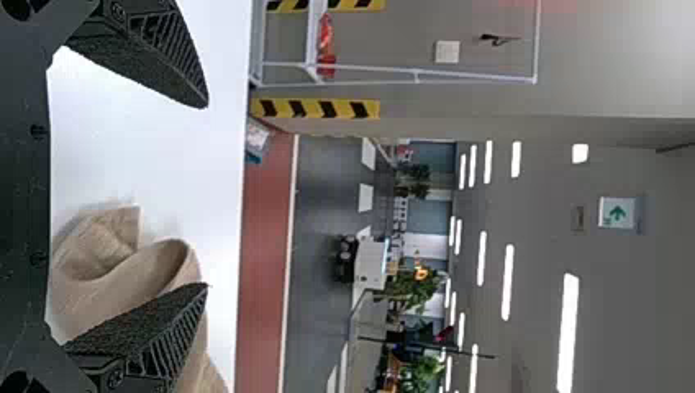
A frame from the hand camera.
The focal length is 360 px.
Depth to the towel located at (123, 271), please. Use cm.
Roughly 27.0 cm from the viewpoint.
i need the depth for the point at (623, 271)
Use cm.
Around 274.3 cm.
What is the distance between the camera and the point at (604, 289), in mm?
It's roughly 2996 mm from the lens.
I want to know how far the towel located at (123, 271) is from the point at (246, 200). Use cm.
201.2 cm or so.
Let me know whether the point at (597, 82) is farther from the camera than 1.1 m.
Yes.
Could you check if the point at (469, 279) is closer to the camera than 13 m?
Yes.
